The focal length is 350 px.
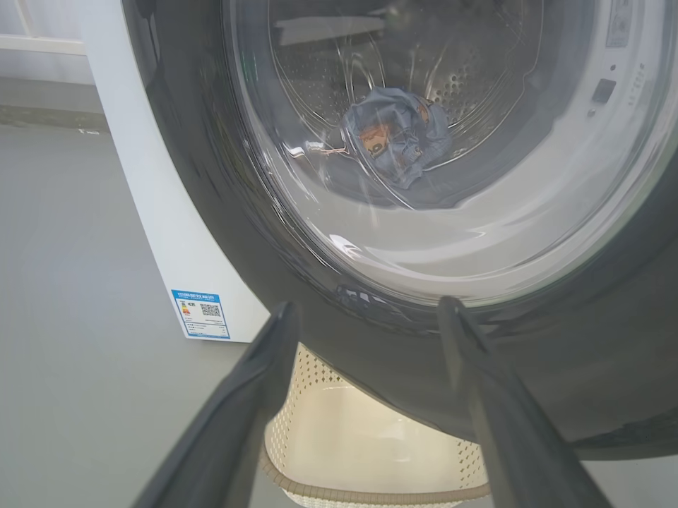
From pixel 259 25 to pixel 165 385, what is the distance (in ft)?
1.622

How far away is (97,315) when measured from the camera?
62.8 cm

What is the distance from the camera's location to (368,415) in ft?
1.694

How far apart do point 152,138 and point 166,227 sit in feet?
0.371

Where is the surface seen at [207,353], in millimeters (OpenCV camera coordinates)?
(-208, 160, 581)

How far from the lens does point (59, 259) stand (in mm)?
713

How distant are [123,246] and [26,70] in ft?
2.652

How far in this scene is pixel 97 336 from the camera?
0.597 metres

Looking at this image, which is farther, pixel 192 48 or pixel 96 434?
pixel 96 434

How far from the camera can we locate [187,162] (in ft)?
1.132

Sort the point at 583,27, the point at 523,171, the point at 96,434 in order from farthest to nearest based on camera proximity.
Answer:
1. the point at 96,434
2. the point at 523,171
3. the point at 583,27

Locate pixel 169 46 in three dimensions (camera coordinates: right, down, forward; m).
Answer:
(-0.136, -0.167, 0.284)

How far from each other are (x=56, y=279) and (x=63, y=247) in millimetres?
92

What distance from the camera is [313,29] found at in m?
0.337

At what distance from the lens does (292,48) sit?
0.343 m

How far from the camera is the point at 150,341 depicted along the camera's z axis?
59.4cm

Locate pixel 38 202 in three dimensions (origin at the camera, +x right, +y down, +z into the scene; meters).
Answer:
(-0.677, -0.118, 0.832)

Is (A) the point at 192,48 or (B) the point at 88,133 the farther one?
(B) the point at 88,133

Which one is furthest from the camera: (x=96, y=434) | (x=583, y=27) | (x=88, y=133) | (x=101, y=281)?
(x=88, y=133)

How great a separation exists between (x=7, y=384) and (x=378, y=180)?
1.967 feet

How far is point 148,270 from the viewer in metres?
0.703

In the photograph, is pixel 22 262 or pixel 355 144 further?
pixel 22 262

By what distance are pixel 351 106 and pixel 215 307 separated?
13.32 inches
